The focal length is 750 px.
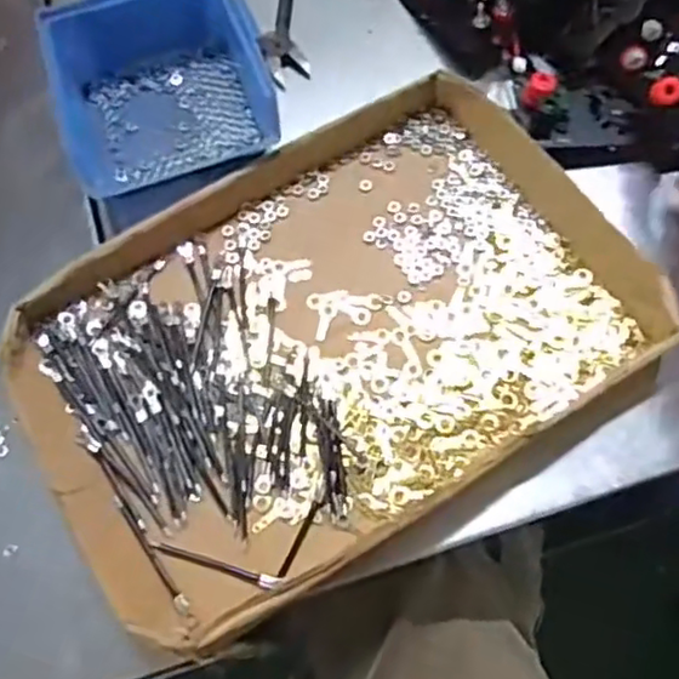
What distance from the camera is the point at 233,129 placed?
1.663 ft

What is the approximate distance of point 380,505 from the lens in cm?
40.5

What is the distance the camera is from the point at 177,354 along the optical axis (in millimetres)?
436

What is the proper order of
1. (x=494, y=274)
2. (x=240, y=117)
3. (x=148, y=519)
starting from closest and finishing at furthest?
(x=148, y=519) < (x=494, y=274) < (x=240, y=117)

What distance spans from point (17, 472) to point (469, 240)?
0.974 feet

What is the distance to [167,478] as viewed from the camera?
411 mm

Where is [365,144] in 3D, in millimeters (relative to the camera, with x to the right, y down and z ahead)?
(17, -127, 492)

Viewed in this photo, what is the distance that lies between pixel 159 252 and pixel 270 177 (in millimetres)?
85

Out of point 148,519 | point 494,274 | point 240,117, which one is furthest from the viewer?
point 240,117

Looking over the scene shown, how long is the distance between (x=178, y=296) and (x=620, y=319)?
0.26 metres

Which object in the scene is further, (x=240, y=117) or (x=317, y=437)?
(x=240, y=117)

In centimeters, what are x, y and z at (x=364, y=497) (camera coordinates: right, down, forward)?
(1.3, 8.5, 40.5)

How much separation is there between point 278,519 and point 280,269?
0.15 metres

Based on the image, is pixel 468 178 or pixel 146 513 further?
pixel 468 178

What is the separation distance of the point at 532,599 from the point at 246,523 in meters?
0.25

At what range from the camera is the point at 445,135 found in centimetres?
49.4

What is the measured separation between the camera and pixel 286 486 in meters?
0.41

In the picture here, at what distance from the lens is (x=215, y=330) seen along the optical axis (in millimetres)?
444

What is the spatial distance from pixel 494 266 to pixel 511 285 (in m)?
0.02

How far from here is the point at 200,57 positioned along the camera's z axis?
0.53 metres

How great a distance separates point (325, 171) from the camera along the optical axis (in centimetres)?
48.8

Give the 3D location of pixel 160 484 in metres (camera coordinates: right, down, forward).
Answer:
(-0.098, 0.079, 0.409)
